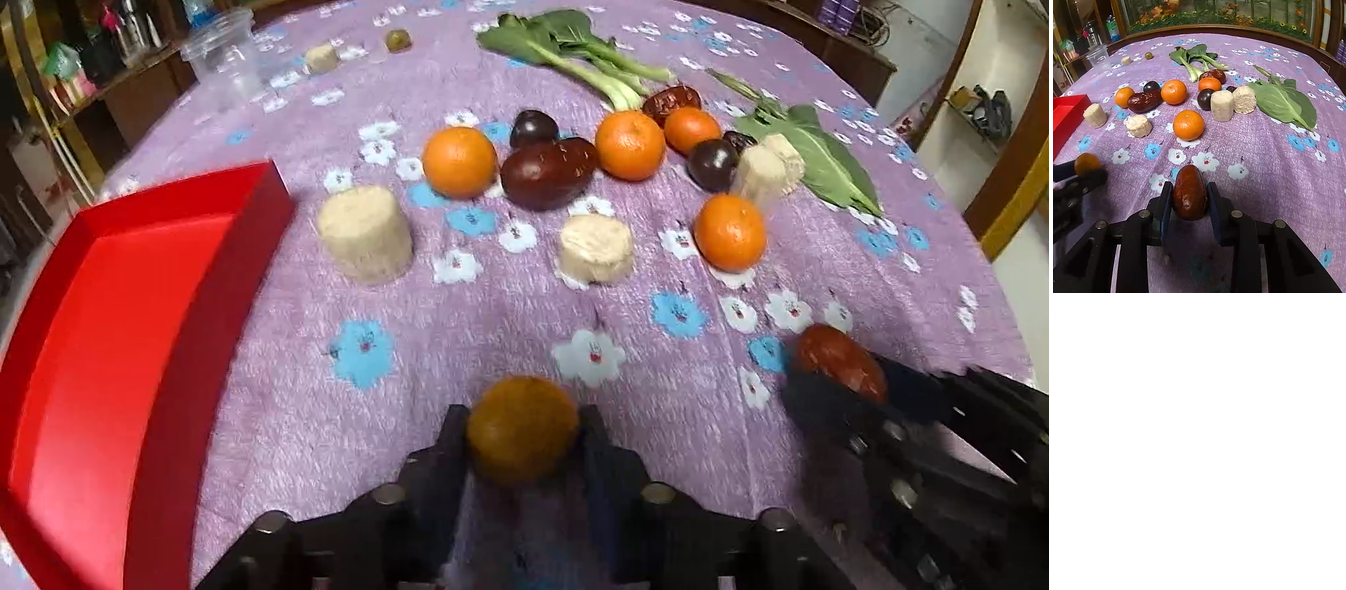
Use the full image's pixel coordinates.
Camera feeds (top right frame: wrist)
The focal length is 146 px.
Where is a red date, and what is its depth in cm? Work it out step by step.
Location: (1190, 196)
Edges: (1172, 193), (1207, 193)
Size in pixels = 1207 - 1172 = 35 px
Real size ~ 2.6 cm
Distance = focal length * real size / size in pixels = 146 * 2.6 / 35 = 10.8 cm
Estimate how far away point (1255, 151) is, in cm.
14.7
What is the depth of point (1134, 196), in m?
0.131
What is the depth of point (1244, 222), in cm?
6.8
